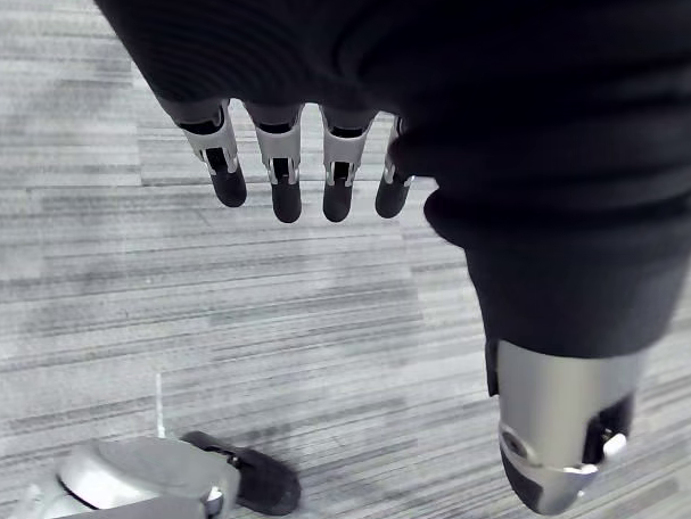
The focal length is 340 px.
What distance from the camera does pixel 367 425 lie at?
557mm

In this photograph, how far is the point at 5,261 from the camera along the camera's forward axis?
0.50m

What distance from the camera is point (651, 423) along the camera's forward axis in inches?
27.68

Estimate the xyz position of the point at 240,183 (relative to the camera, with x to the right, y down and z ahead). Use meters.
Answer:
(-0.050, -0.036, 0.168)

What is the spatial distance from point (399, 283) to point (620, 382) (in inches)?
23.18

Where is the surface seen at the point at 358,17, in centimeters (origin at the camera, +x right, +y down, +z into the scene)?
(0.2, -3.5, 5.0)

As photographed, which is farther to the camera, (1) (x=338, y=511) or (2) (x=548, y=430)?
(1) (x=338, y=511)

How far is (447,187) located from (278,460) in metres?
0.56

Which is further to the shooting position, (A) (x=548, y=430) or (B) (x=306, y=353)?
(B) (x=306, y=353)

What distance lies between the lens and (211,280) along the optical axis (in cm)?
56.0

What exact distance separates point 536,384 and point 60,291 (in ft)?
2.05

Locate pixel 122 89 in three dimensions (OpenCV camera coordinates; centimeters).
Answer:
(-38.2, -29.1, 60.5)

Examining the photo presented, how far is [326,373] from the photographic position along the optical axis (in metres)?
0.56

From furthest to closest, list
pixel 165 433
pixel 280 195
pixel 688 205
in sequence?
1. pixel 165 433
2. pixel 280 195
3. pixel 688 205

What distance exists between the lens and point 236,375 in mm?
530

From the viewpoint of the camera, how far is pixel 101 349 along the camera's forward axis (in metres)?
0.50

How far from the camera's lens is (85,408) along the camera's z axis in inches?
18.53

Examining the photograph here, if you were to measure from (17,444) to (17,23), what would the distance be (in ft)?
2.18

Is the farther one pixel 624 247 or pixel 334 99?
pixel 334 99

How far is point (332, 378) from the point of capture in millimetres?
564

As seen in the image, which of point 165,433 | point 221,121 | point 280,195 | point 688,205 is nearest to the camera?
point 688,205

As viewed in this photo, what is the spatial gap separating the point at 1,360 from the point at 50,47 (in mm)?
509

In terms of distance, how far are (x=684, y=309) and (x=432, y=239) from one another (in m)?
0.71
